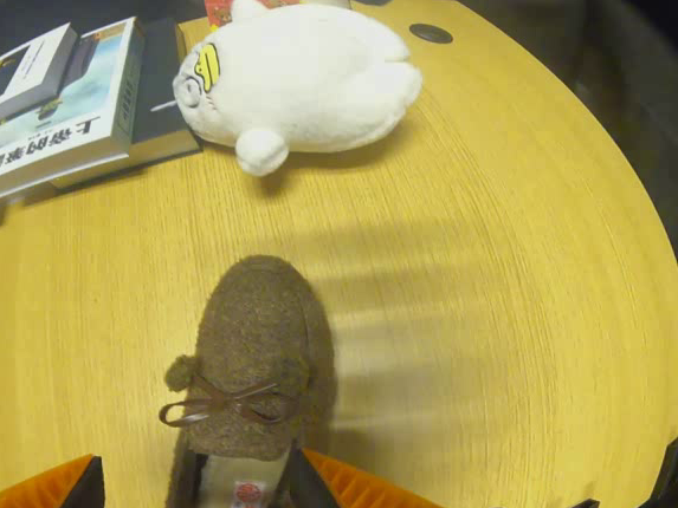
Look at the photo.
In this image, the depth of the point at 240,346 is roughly 20.5 centimetres.
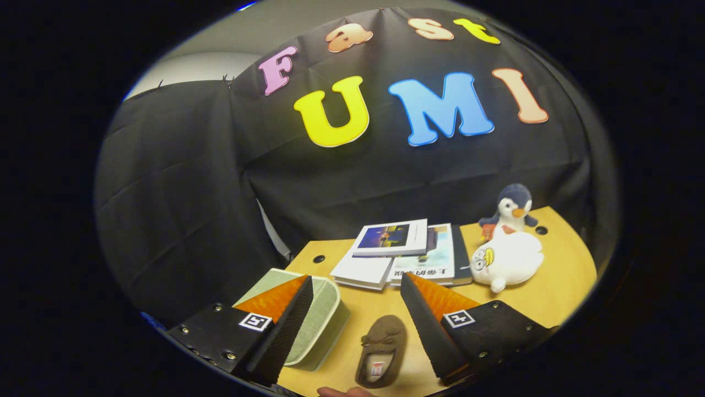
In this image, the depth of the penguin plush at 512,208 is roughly 33.1 centimetres.
